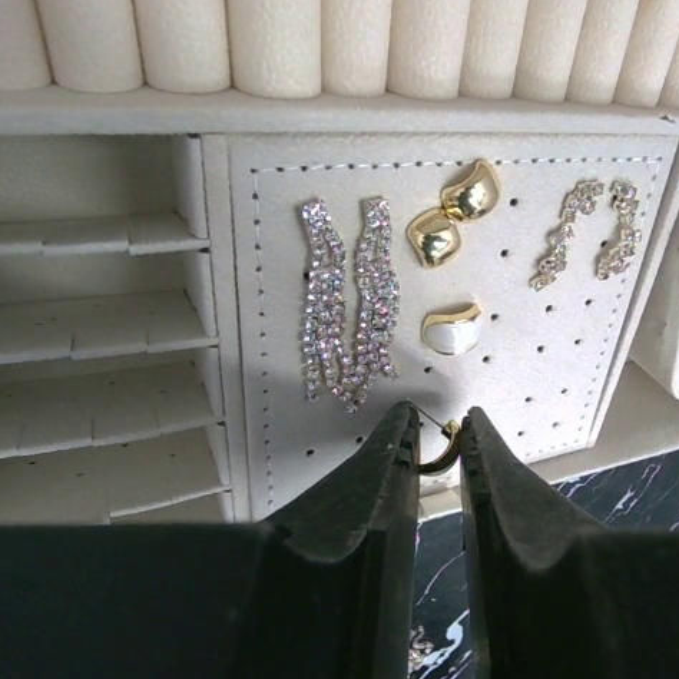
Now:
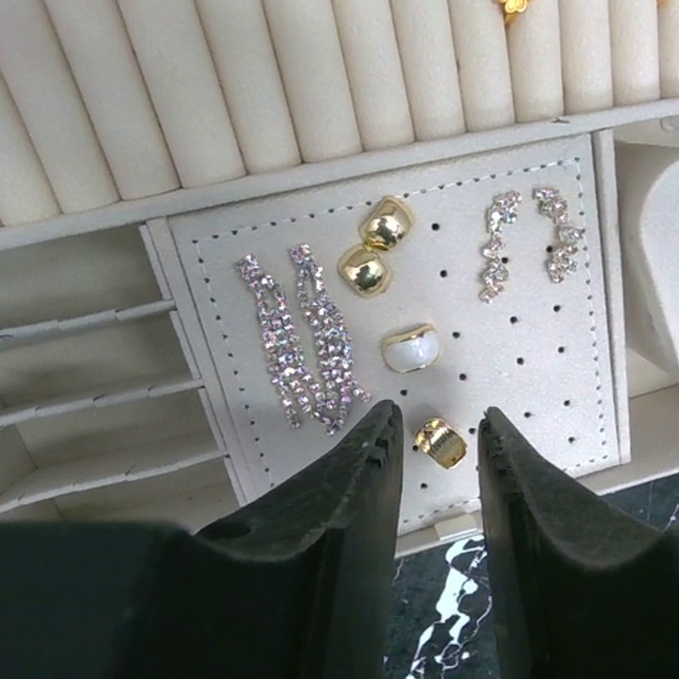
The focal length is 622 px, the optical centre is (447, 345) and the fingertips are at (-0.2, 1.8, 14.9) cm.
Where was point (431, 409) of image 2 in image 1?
[449, 389]
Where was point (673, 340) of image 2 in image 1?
[678, 348]
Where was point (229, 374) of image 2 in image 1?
[254, 336]
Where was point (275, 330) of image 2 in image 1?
[322, 292]
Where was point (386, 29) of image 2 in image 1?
out of view
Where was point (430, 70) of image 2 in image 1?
[561, 22]
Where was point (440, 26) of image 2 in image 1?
out of view
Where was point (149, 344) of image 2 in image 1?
[128, 277]
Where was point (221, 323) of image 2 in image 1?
[261, 275]
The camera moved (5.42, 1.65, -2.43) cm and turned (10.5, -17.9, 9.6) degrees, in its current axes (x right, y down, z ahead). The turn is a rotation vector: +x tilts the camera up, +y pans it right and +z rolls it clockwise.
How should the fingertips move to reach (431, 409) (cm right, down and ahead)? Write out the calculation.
Same point in image 1: (449, 389)
Lens distortion: small
Corrected for the turn = (449, 389) rotated by (-10.5, 17.9, -9.6) degrees = (671, 494)
Parallax in x = 671 - 431 = 240 px
Pixels from centre = 671 - 447 = 224 px
Depth = (focal length * move right - pixels from centre * move ahead) / parallax = (622 * 5.42 - 224 * (-2.43)) / 240 = (3371.24 - (-544.32)) / 240 = 3915.56 / 240 = 16.3 cm
Right of the camera = (x - centre x) * depth / focal length = (431 - 447) * 16.3 / 622 = -0.4 cm
Down from the camera = (y - centre y) * depth / focal length = (409 - 345) * 16.3 / 622 = 1.7 cm
Offset = (right, down, depth) - fingertips = (-0.4, 1.7, 16.3) - (-0.2, 1.8, 14.9) = (-0.2, -0.1, 1.4) cm
Between the fingers? maybe
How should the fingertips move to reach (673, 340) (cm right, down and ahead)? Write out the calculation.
Same point in image 1: (678, 348)
Lens distortion: small
Corrected for the turn = (678, 348) rotated by (-10.5, 17.9, -9.6) degrees = (950, 410)
Parallax in x = 950 - 673 = 277 px
Pixels from centre = 950 - 447 = 503 px
Depth = (focal length * move right - pixels from centre * move ahead) / parallax = (622 * 5.42 - 503 * (-2.43)) / 277 = (3371.24 - (-1222.29)) / 277 = 4593.53 / 277 = 16.6 cm
Right of the camera = (x - centre x) * depth / focal length = (673 - 447) * 16.6 / 622 = 6.0 cm
Down from the camera = (y - centre y) * depth / focal length = (340 - 345) * 16.6 / 622 = -0.1 cm
Offset = (right, down, depth) - fingertips = (6.0, -0.1, 16.6) - (-0.2, 1.8, 14.9) = (6.2, -1.9, 1.7) cm
Between the fingers? no
